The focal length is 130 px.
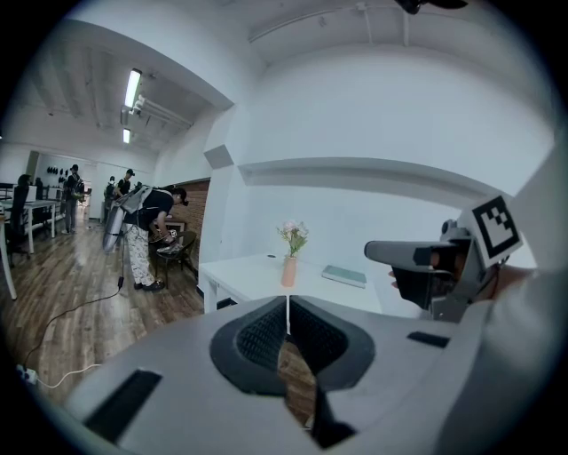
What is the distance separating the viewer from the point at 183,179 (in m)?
1.998

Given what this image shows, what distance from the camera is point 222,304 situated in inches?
50.16

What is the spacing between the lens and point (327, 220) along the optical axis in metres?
0.909

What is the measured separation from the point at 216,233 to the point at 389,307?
152.4 cm

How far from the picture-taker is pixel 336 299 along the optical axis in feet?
1.646

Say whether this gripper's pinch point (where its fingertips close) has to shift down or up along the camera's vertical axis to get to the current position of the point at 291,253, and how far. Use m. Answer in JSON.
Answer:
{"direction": "down", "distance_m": 0.064}

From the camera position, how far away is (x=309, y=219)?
0.974 metres

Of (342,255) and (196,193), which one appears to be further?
(196,193)

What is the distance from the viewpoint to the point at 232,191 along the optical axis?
1.188 metres

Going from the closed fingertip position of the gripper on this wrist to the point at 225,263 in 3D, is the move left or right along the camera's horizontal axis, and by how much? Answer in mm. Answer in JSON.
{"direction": "left", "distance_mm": 335}

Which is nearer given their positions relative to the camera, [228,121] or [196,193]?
[228,121]

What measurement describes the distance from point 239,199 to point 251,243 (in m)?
0.449

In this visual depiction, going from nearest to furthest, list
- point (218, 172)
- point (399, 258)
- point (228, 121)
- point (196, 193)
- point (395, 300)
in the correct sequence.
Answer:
1. point (399, 258)
2. point (395, 300)
3. point (228, 121)
4. point (218, 172)
5. point (196, 193)

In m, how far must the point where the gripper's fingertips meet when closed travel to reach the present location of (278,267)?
0.718

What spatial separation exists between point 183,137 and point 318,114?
11.055 feet

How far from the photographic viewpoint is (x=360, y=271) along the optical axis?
0.793 meters

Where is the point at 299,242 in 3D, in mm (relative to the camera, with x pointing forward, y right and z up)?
(582, 63, -63)

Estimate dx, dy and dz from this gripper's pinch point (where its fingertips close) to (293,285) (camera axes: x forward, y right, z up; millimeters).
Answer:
(468, 29, -209)

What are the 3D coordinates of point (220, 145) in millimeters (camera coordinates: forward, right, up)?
(1046, -593, 758)

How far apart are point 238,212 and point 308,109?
43.08 inches

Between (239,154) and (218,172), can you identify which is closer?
(239,154)

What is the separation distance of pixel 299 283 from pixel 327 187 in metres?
0.665

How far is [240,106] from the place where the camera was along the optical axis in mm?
1021

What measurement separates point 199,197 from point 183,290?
134.6 centimetres

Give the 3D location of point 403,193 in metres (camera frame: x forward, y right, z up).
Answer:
(0.666, 0.740, 0.217)

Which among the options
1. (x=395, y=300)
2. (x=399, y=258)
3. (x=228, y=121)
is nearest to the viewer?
(x=399, y=258)

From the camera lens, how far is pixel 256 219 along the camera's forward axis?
47.81 inches
